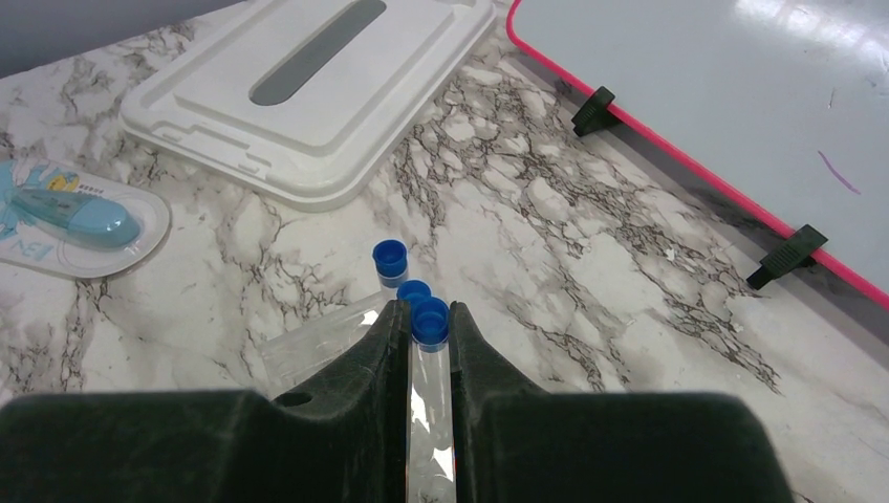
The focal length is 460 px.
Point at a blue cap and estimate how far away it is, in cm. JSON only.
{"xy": [390, 250], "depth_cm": 17.7}
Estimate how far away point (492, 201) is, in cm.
30.6
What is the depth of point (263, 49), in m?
0.39
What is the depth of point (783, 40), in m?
0.26
